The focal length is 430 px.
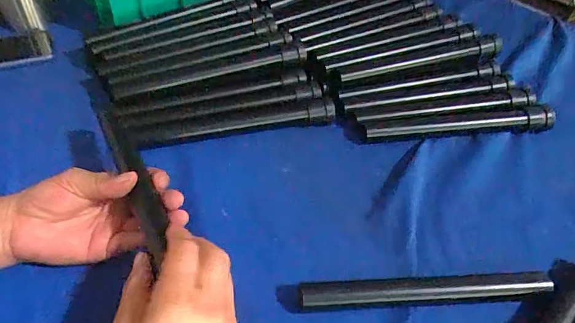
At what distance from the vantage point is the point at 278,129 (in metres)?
0.522

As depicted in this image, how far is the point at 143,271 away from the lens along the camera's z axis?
30.6 centimetres

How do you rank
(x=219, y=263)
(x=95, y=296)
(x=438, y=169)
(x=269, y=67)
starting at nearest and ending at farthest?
1. (x=219, y=263)
2. (x=95, y=296)
3. (x=438, y=169)
4. (x=269, y=67)

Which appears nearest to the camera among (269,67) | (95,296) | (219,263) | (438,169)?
(219,263)

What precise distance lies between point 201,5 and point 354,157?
1.135ft

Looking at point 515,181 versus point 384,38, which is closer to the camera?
point 515,181

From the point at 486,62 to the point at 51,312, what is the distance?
610 millimetres

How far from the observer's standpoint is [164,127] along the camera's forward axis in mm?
505

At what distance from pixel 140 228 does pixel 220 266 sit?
0.340ft

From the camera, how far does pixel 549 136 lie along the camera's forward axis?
0.541 m

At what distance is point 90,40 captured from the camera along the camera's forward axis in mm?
574

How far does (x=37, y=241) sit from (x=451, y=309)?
14.08 inches

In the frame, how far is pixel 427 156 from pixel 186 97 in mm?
302

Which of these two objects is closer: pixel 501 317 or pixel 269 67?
pixel 501 317

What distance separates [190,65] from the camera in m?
0.557

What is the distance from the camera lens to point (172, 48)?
1.902ft

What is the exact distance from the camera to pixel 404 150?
0.511 metres

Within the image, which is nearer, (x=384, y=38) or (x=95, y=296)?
(x=95, y=296)

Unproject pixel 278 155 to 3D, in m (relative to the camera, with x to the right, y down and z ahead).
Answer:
(-0.010, -0.008, 0.499)

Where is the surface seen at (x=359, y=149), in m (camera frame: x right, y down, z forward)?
(0.086, -0.014, 0.509)

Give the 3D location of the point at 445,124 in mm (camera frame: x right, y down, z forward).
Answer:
(198, -47, 538)

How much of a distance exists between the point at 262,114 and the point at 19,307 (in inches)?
12.29

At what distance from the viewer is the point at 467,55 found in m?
0.617
